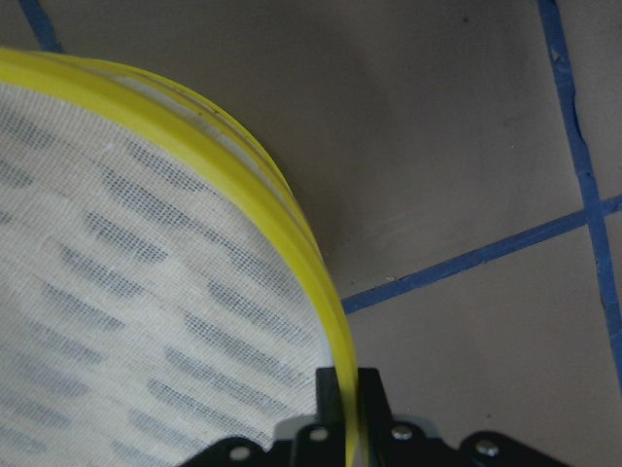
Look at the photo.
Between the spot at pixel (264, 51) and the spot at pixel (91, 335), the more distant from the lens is the spot at pixel (264, 51).
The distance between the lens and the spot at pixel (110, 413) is 17.4 cm.
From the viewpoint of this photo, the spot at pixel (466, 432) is 29.7 cm away.
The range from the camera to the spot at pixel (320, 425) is 11.6 cm.
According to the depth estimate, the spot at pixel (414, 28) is 23.0 cm from the camera.
